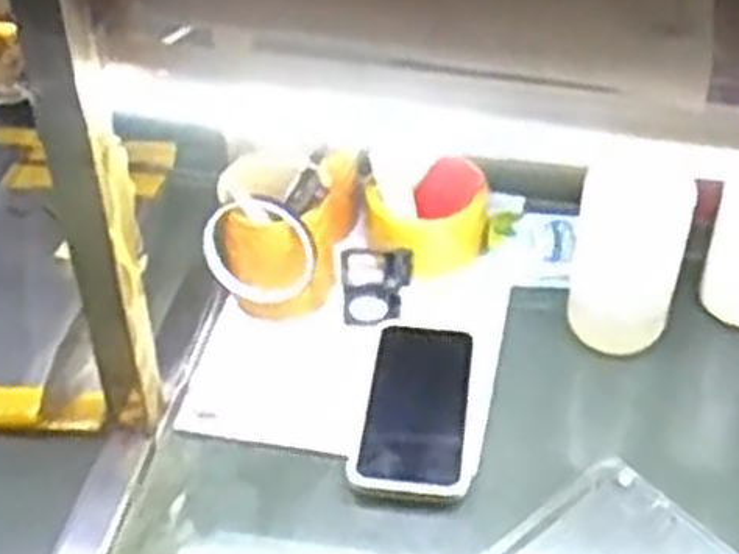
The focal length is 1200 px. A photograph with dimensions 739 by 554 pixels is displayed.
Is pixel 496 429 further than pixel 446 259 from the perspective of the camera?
No

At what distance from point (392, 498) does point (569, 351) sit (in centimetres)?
20.3

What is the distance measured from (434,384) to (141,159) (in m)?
0.35

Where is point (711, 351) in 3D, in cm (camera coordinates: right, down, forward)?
(26.5, 5.8, 93.0)

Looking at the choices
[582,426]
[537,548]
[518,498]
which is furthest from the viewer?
[582,426]

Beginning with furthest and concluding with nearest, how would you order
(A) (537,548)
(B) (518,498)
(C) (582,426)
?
(C) (582,426), (B) (518,498), (A) (537,548)

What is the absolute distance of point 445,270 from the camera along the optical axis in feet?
3.16

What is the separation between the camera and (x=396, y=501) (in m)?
0.81

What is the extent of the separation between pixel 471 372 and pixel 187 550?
23.7 centimetres

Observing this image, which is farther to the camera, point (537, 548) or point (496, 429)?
point (496, 429)

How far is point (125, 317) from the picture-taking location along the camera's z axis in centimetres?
75.7

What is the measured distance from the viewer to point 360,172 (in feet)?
3.08

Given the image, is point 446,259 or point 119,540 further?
point 446,259

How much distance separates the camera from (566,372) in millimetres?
924

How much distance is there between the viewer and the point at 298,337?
904mm

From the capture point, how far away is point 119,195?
708mm

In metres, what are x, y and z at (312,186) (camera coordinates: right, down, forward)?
(-0.042, -0.067, 0.889)

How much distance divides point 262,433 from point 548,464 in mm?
212

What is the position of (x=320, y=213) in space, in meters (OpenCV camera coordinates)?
(-0.036, -0.047, 0.892)

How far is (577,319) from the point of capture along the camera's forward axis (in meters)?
0.89

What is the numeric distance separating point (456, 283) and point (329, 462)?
20.4 cm

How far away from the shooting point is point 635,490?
2.623 feet

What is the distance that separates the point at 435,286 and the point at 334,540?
0.779ft
